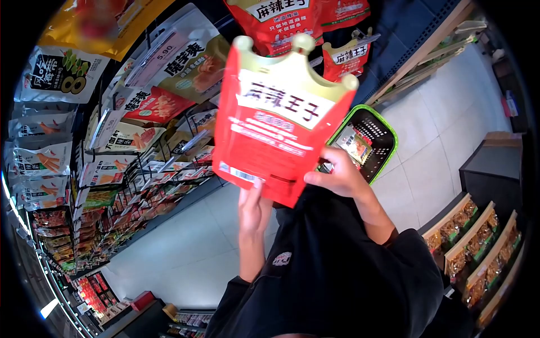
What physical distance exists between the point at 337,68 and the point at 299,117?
0.515m

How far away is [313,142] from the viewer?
24.4 centimetres

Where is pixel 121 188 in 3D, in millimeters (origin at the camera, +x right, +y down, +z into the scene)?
(-723, 75, 630)

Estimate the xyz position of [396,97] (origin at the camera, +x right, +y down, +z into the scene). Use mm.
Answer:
(1167, -687, 1138)

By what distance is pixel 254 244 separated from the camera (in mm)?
351

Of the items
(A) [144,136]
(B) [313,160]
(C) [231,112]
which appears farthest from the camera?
(A) [144,136]

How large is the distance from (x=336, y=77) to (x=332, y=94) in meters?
0.539

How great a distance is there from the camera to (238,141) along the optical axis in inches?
10.53

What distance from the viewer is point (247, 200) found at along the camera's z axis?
30.6cm

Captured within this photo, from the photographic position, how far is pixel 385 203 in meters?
1.262

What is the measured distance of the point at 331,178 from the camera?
26.1cm

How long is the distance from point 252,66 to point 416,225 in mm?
1846

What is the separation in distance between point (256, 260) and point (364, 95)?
3.290 ft

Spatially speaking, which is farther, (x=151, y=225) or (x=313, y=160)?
(x=151, y=225)

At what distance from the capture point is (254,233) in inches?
13.21

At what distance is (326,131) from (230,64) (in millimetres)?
167

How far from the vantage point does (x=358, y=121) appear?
1081 millimetres

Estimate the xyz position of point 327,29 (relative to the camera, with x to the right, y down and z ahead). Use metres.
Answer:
(0.169, -0.405, 0.342)

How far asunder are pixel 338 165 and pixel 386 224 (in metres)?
0.192

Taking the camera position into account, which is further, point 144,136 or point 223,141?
point 144,136

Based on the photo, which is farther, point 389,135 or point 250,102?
point 389,135

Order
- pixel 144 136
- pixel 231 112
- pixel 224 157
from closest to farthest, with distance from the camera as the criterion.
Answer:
pixel 231 112 → pixel 224 157 → pixel 144 136

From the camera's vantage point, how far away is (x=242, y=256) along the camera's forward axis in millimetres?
362
